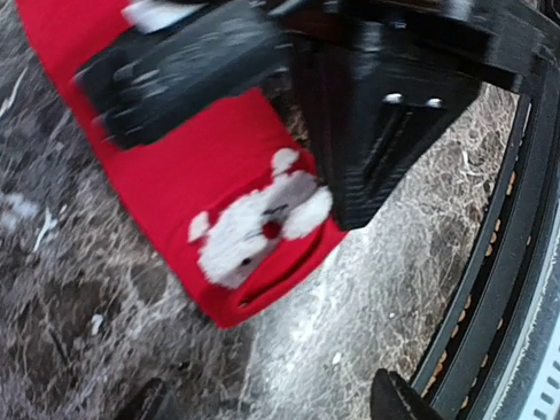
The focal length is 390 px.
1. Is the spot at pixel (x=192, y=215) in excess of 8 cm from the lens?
Yes.
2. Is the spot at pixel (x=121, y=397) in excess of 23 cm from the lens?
No.
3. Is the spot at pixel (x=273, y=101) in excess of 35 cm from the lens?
No.
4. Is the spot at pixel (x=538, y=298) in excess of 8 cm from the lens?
Yes.
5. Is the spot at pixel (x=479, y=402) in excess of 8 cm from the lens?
Yes.
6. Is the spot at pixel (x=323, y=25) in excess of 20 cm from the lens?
No.
